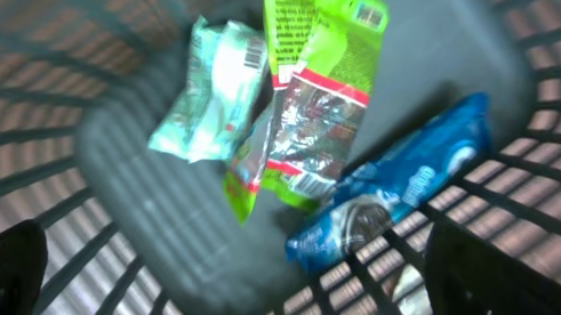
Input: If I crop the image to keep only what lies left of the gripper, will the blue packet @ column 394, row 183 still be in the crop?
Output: no
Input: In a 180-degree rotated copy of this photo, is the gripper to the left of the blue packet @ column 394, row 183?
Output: no
